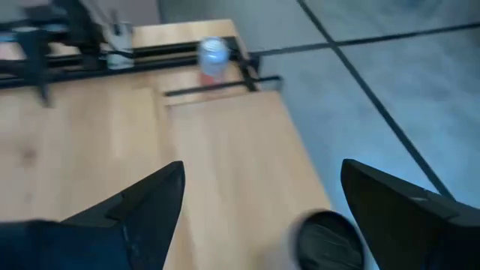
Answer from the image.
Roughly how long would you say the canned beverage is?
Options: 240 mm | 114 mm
114 mm

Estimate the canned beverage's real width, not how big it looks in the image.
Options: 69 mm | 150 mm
69 mm

